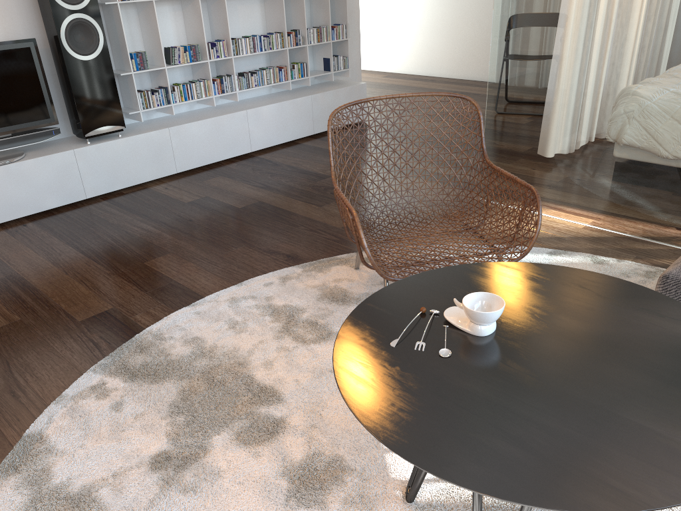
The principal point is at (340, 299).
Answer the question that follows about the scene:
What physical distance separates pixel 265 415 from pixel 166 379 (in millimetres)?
411

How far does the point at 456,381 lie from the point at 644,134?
2053 millimetres

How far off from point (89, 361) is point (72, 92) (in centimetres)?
203

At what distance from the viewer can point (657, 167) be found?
2.63 meters

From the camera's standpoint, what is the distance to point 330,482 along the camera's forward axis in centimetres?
155

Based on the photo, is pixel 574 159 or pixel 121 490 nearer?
pixel 121 490

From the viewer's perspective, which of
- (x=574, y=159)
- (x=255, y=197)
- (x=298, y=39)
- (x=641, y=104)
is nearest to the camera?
(x=641, y=104)

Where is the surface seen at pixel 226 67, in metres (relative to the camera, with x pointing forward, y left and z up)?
(4.28, 0.83, 1.69)

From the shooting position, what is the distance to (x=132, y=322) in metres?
2.34

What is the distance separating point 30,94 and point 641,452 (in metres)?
3.61

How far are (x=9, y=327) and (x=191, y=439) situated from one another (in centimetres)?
113

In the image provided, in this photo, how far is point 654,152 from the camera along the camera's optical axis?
2617 mm

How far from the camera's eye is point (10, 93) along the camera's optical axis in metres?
3.30

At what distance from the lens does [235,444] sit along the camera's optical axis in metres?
1.69

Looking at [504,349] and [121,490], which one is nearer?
[504,349]

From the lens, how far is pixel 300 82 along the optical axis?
4.82 m

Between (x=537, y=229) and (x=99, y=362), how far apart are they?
1647 millimetres

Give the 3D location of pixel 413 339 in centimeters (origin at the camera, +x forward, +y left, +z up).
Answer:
(129, -16, -9)

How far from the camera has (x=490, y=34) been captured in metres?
6.41

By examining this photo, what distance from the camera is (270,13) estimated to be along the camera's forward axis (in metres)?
4.48

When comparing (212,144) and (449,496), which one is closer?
(449,496)

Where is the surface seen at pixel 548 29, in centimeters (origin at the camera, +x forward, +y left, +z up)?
(274, -97, 126)

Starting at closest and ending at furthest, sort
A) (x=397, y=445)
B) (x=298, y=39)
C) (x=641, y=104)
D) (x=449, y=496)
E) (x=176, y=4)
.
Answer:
1. (x=397, y=445)
2. (x=449, y=496)
3. (x=641, y=104)
4. (x=176, y=4)
5. (x=298, y=39)
